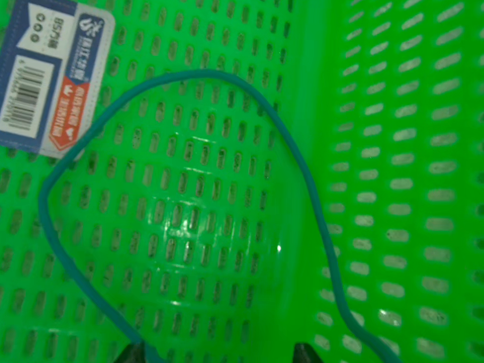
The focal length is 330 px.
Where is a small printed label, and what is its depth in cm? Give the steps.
Location: (37, 114)
Edge pixels: (27, 150), (71, 1)
Apparent size = √((71 - 27)² + (150 - 1)²) = 155 px
Real size ≈ 6.5 cm
Distance from the camera = focal length × real size / apparent size = 330 × 6.5 / 155 = 13.8 cm
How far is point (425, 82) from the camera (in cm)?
13.0
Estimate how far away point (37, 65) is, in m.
0.142
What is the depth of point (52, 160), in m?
0.146
